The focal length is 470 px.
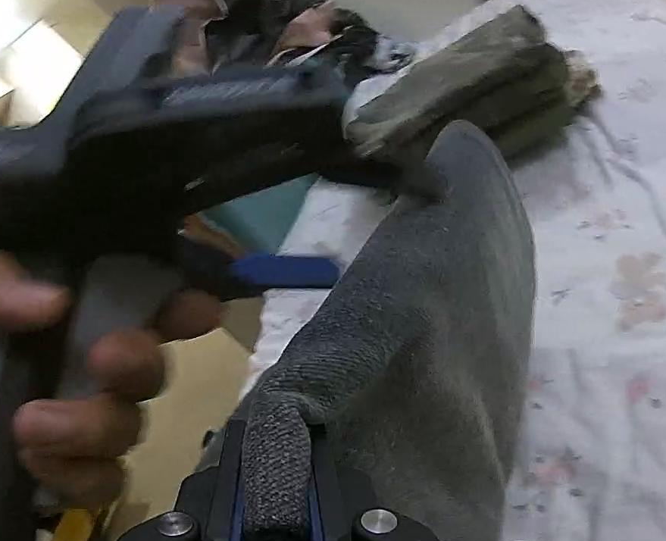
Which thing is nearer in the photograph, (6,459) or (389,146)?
(6,459)

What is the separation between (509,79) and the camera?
0.45 meters

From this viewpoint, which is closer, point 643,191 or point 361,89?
point 643,191

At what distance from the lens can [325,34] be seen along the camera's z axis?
1198mm

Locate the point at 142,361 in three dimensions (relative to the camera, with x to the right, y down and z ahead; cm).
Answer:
(-5.2, 2.5, 11.8)

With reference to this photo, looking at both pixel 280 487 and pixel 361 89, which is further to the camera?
pixel 361 89

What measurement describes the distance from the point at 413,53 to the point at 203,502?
1.40 metres

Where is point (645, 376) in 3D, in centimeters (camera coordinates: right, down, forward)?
(20.4, 6.1, 24.5)

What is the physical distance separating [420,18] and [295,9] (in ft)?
1.72

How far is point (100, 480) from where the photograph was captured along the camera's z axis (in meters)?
0.11

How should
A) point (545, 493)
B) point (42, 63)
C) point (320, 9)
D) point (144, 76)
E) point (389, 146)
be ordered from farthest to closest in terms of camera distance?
point (42, 63)
point (320, 9)
point (389, 146)
point (545, 493)
point (144, 76)

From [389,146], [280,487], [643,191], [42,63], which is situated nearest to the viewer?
[280,487]

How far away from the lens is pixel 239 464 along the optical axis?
93 mm

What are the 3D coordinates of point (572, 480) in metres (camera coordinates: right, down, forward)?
(0.146, 0.118, 0.230)

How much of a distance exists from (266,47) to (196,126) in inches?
44.87

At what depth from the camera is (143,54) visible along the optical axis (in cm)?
14.4

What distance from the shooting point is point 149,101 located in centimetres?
11.2

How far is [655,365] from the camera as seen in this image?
0.24 m

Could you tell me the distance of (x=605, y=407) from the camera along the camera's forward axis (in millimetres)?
251

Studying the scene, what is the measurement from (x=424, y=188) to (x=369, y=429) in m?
0.09

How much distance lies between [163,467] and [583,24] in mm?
1694

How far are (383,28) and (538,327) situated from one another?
147.8 centimetres

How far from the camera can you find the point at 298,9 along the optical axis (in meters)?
1.17
